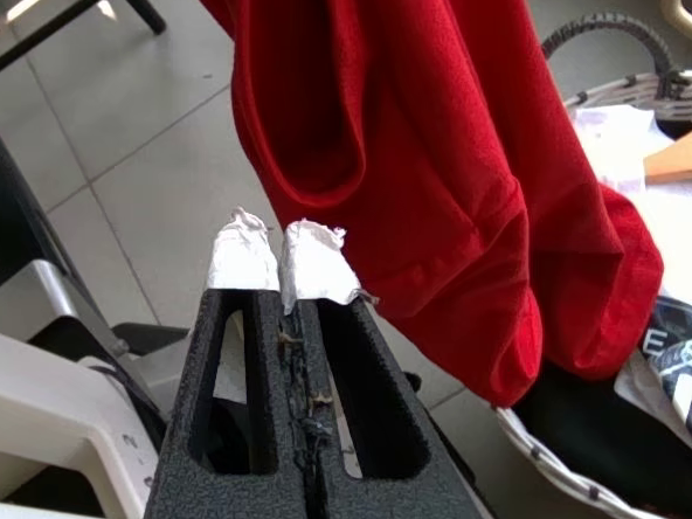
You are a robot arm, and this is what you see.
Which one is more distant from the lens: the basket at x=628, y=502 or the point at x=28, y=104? The point at x=28, y=104.
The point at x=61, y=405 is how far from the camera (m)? 0.384m.
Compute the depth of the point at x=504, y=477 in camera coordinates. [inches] 35.7in.
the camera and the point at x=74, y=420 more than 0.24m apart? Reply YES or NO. YES.
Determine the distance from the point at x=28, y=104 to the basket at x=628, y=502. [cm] 118.4cm.
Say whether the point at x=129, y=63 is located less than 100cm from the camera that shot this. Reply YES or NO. NO.
